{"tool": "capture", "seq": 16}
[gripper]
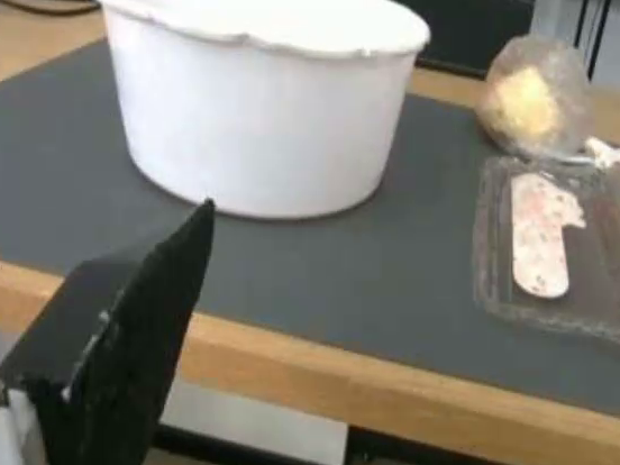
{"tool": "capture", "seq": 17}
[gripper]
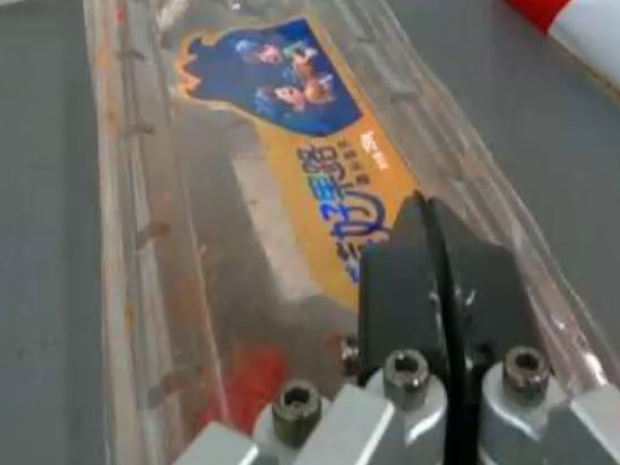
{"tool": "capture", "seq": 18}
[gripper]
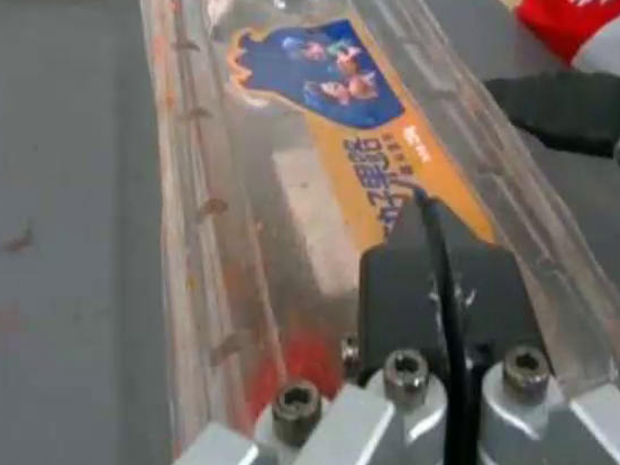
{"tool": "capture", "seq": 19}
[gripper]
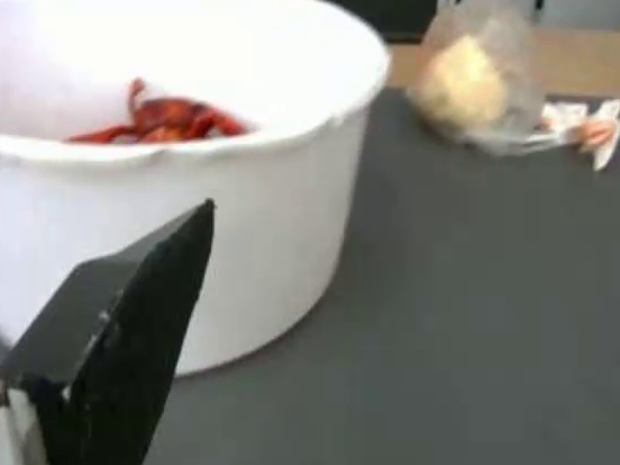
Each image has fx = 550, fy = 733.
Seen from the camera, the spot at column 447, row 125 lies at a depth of 42cm.
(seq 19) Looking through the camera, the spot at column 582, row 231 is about 35cm away.
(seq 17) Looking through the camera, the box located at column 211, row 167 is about 22cm away.
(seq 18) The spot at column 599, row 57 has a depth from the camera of 33cm.
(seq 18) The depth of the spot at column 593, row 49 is 34cm.
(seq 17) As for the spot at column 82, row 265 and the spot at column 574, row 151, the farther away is the spot at column 574, row 151.
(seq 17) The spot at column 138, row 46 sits 25cm from the camera.
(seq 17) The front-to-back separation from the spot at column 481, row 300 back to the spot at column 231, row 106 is 13cm.
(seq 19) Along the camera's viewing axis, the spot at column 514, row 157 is 42cm out.
